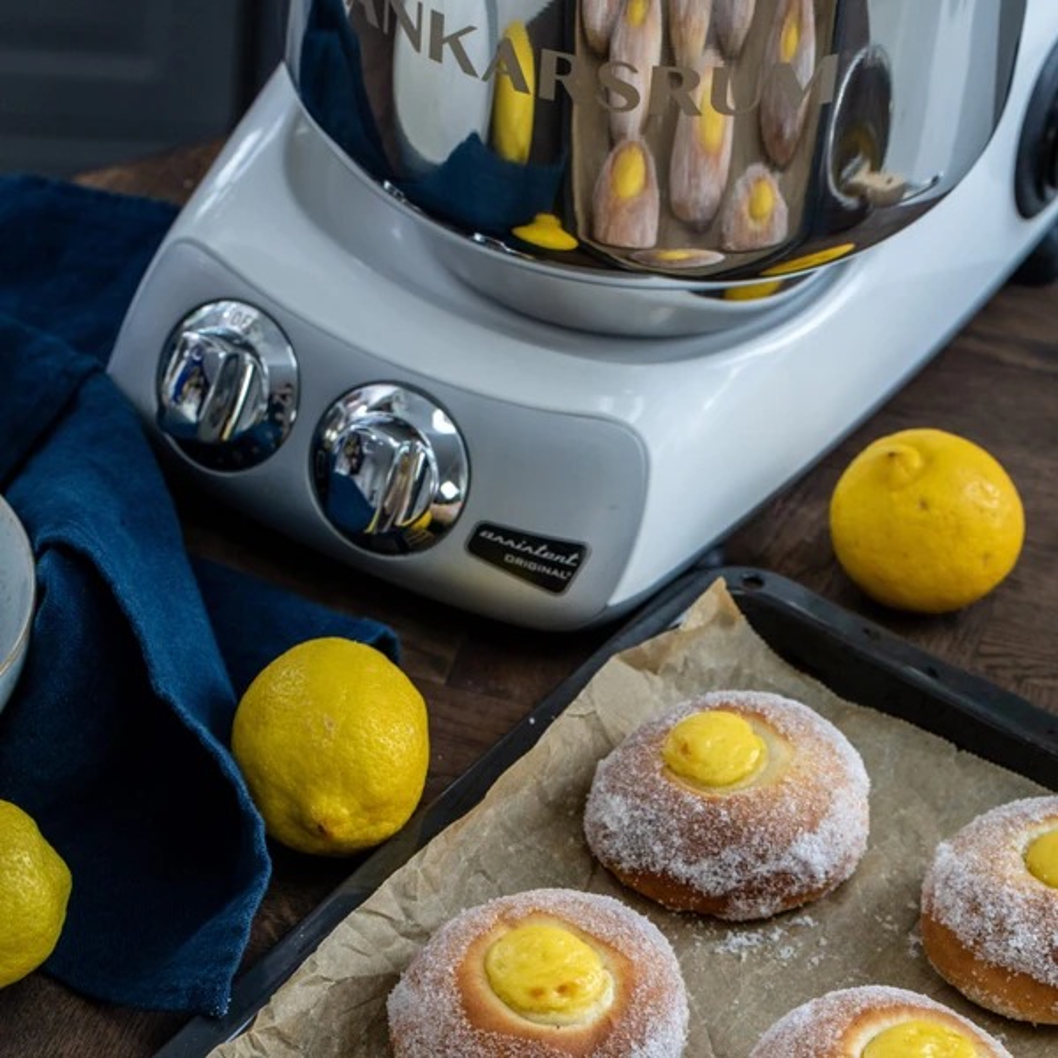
Operator: Would you mind estimating how wide the yellow lemon at pixel (332, 746) is?
Robot: Roughly 0.064m
Operator: Work out how far the sugared donut at pixel (543, 984) is from the chrome control knob at pixel (390, 469).
Robot: Roughly 0.219m
Operator: From end to end, how long is the sugared donut at pixel (543, 984)?
Robot: Roughly 0.088m
Operator: Planning a pinch grasp on the chrome control knob at pixel (390, 469): how wide is it?
Robot: Roughly 0.062m
